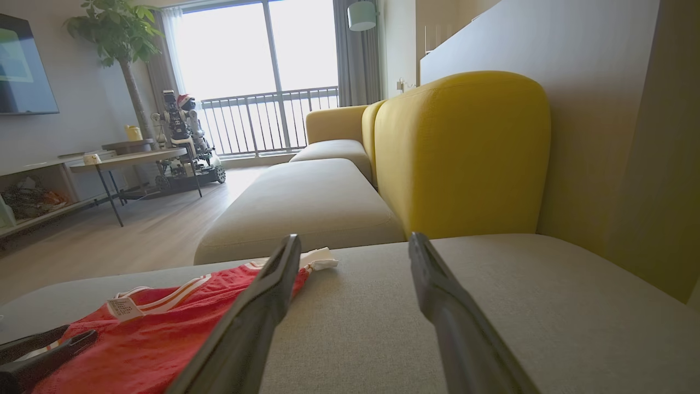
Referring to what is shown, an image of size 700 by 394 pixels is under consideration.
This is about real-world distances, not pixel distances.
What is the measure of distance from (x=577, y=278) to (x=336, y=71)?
3.101 metres

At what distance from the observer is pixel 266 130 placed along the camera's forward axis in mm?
3207

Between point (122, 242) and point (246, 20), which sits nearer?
point (122, 242)

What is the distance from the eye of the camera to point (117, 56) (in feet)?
7.468

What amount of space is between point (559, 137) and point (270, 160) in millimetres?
3076

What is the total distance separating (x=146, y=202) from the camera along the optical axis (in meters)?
2.210

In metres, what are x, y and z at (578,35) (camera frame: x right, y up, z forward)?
(0.410, 0.285, 0.463)

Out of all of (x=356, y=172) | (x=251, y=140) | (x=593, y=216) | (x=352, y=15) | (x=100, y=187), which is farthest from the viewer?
(x=251, y=140)

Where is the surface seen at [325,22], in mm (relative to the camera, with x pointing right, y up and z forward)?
(-269, 1888, 2924)

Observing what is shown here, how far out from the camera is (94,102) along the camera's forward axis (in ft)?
7.308

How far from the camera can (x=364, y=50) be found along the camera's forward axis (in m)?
2.854

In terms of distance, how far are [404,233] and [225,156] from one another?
10.182ft

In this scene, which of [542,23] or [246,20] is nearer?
[542,23]

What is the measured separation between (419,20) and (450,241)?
1.463 metres

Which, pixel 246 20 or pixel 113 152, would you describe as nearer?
pixel 113 152

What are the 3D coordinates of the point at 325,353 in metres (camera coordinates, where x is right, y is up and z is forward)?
(-0.026, -0.165, 0.279)

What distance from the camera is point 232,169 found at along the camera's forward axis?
10.507 ft

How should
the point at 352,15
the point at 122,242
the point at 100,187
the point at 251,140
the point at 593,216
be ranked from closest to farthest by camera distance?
the point at 593,216
the point at 122,242
the point at 100,187
the point at 352,15
the point at 251,140

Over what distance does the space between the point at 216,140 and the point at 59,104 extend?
143.3 cm

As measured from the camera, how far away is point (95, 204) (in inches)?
88.97

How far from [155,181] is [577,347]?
2.893 meters

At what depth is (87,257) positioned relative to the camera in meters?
1.369

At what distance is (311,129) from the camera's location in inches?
97.71
